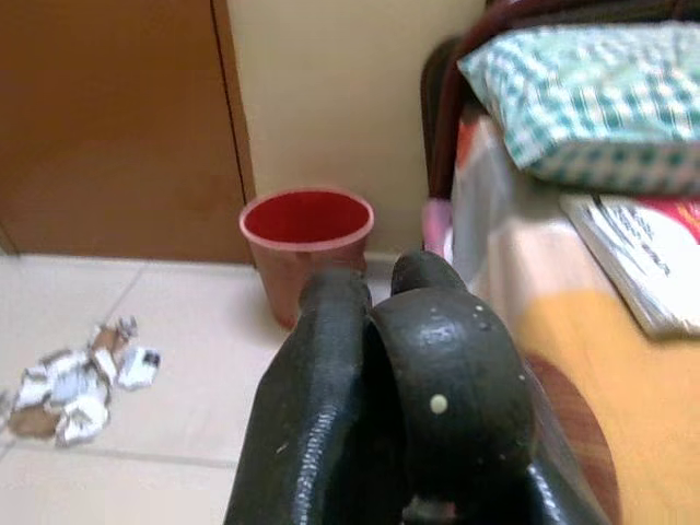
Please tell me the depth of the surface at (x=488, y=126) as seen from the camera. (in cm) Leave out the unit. 70.4
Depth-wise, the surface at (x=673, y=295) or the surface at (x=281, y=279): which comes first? surface at (x=673, y=295)
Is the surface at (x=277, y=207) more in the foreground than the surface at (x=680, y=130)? No.
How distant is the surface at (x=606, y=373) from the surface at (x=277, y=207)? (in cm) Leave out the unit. 88.6
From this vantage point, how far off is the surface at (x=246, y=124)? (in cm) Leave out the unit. 105.5
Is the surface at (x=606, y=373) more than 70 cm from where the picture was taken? No.
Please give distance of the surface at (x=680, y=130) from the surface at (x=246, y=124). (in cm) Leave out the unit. 85.0
